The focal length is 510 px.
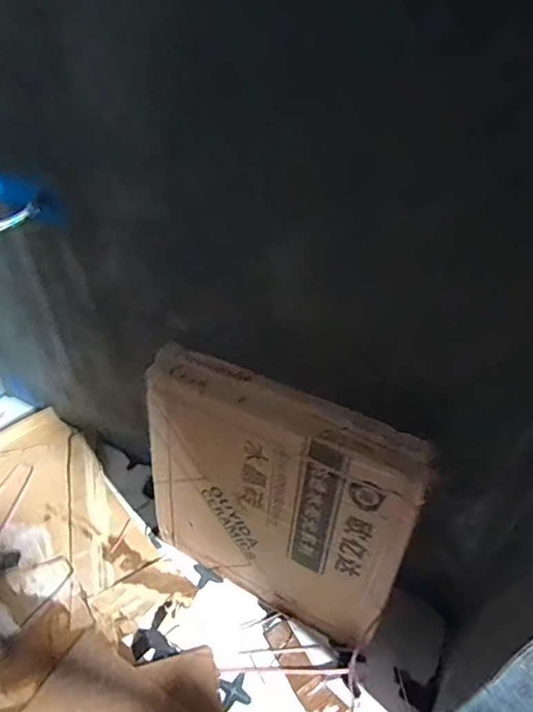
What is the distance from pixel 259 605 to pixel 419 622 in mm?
404

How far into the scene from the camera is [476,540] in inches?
41.03

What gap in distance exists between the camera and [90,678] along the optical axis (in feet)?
3.972

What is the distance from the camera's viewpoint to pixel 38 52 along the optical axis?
2.842ft

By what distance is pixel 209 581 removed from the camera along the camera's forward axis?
138.3cm

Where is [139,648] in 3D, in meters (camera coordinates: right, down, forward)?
(-0.314, 0.724, 1.258)

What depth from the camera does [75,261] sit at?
3.745ft

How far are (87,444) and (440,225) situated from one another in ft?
4.564

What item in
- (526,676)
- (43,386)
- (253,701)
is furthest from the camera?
(43,386)

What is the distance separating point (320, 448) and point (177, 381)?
349 mm

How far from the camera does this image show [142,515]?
1.516m

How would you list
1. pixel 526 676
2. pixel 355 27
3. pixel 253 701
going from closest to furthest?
1. pixel 355 27
2. pixel 526 676
3. pixel 253 701

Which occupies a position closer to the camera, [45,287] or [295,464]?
[295,464]

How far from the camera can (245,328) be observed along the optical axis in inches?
42.18

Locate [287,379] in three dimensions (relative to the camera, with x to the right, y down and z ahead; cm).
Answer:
(4.5, 4.9, 107.5)

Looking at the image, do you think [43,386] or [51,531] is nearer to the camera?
[51,531]

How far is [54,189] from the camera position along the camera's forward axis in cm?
103.2

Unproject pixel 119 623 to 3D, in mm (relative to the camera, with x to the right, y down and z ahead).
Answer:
(-375, 681, 1293)

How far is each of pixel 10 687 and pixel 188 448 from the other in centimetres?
70.6

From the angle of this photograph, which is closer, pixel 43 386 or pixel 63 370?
pixel 63 370

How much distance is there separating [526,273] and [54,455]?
1496mm

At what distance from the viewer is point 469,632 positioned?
1.105 m

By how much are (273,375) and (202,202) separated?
385 millimetres
